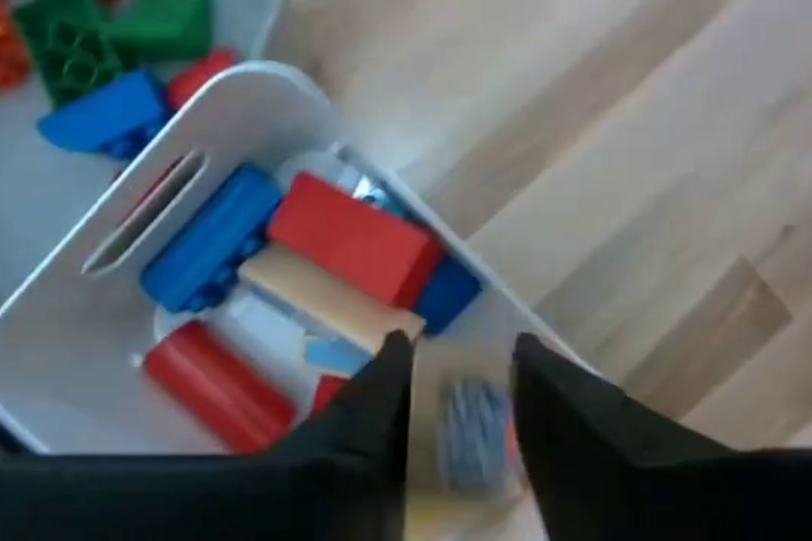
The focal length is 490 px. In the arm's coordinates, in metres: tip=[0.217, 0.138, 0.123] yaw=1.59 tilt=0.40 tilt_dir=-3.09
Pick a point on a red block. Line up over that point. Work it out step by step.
Red block: at (355, 239)
Going straight down, the gripper lands at: (443, 331)
Offset right in the image: about -0.033 m
Offset up in the image: about 0.036 m
Image right, in the arm's axes = (cos(yaw), sin(yaw)) = (cos(1.59), sin(1.59)) = (-0.019, 1.000)
Image up, in the arm's axes = (-sin(yaw), cos(yaw)) = (-1.000, -0.019)
Move = offset right * image right + offset up * image up = -0.033 * (-0.019, 1.000) + 0.036 * (-1.000, -0.019) = (-0.035, -0.034) m
Goal = tip + move = (0.217, 0.138) + (-0.035, -0.034) = (0.182, 0.104) m
Distance to move = sqrt((-0.035)^2 + (-0.034)^2) = 0.049 m
Lined up already (within 0.02 m)? 0.049 >= 0.02, so no
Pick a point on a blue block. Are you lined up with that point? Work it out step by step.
Blue block: at (188, 278)
Going straight down, the gripper lands at: (443, 331)
Offset right in the image: about -0.101 m
Offset up in the image: about 0.022 m
Image right, in the arm's axes = (cos(yaw), sin(yaw)) = (cos(1.59), sin(1.59)) = (-0.019, 1.000)
Image up, in the arm's axes = (-sin(yaw), cos(yaw)) = (-1.000, -0.019)
Move = offset right * image right + offset up * image up = -0.101 * (-0.019, 1.000) + 0.022 * (-1.000, -0.019) = (-0.020, -0.101) m
Goal = tip + move = (0.217, 0.138) + (-0.020, -0.101) = (0.197, 0.037) m
Distance to move = sqrt((-0.020)^2 + (-0.101)^2) = 0.103 m
Lined up (within 0.02 m)? 0.103 >= 0.02, so no
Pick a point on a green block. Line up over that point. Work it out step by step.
Green block: at (161, 29)
Going straight down, the gripper lands at: (443, 331)
Offset right in the image: about -0.113 m
Offset up in the image: about 0.121 m
Image right, in the arm's axes = (cos(yaw), sin(yaw)) = (cos(1.59), sin(1.59)) = (-0.019, 1.000)
Image up, in the arm's axes = (-sin(yaw), cos(yaw)) = (-1.000, -0.019)
Move = offset right * image right + offset up * image up = -0.113 * (-0.019, 1.000) + 0.121 * (-1.000, -0.019) = (-0.119, -0.115) m
Goal = tip + move = (0.217, 0.138) + (-0.119, -0.115) = (0.098, 0.023) m
Distance to move = sqrt((-0.119)^2 + (-0.115)^2) = 0.165 m
Lined up already (within 0.02 m)? 0.165 >= 0.02, so no
